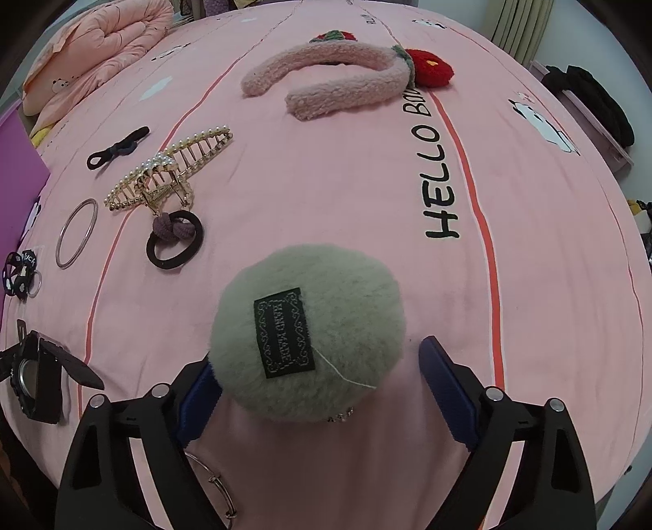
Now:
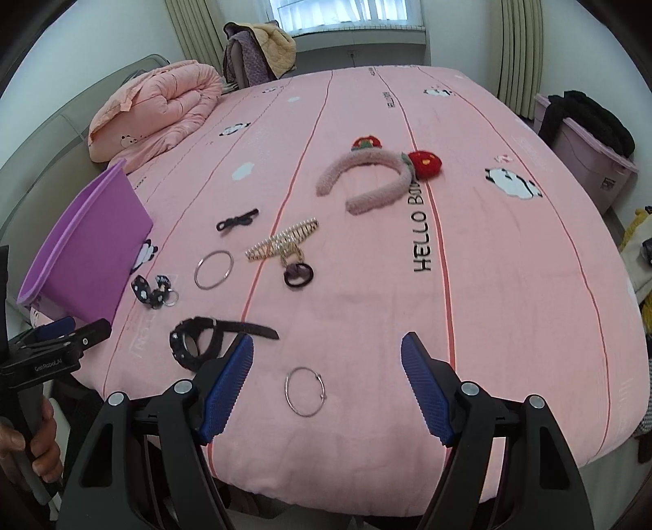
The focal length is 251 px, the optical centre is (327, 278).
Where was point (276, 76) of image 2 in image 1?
[237, 7]
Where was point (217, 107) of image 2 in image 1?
[164, 38]
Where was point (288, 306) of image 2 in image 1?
[148, 309]
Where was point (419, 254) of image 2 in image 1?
[433, 200]
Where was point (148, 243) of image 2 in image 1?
[37, 201]
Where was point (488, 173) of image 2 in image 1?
[514, 105]
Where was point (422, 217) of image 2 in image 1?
[432, 136]
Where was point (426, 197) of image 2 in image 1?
[434, 110]
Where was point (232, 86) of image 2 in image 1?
[187, 19]
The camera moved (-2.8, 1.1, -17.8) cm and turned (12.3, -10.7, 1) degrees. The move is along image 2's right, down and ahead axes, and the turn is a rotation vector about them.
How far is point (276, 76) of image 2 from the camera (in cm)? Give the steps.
Same point in image 1: (237, 7)
Lens distortion: too large to triangulate
Depth by eye ≈ 136.0 cm
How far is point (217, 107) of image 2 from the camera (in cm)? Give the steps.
Same point in image 1: (164, 38)
Lens distortion: too large to triangulate
Depth by eye ≈ 112.8 cm
